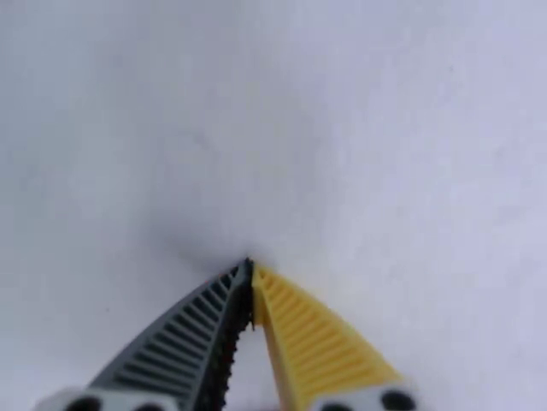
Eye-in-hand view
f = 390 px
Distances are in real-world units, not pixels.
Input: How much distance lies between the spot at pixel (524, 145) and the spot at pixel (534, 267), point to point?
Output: About 0.038 metres
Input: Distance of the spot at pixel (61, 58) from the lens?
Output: About 0.117 metres
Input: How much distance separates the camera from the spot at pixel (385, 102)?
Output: About 0.114 metres
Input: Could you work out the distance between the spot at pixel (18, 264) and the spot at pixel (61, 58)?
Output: About 0.070 metres
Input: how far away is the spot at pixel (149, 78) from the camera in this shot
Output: About 0.116 metres
